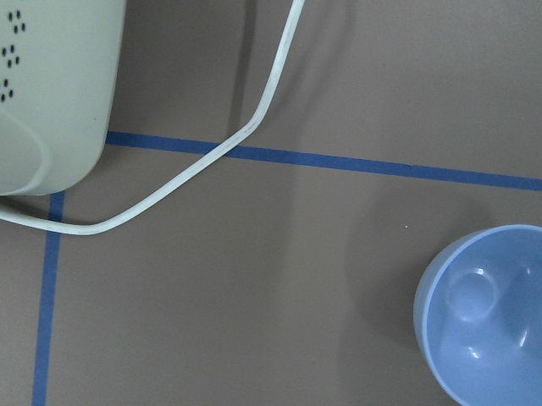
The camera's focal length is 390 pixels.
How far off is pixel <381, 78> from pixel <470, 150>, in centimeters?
roughly 9.6 centimeters

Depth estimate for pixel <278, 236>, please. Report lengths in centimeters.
roughly 31.0 centimeters

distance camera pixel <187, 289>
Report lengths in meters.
roughly 0.304 meters

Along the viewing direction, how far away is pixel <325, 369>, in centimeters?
roughly 31.8 centimeters

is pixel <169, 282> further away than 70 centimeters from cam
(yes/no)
no

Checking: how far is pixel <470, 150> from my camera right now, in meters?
roughly 0.324 meters

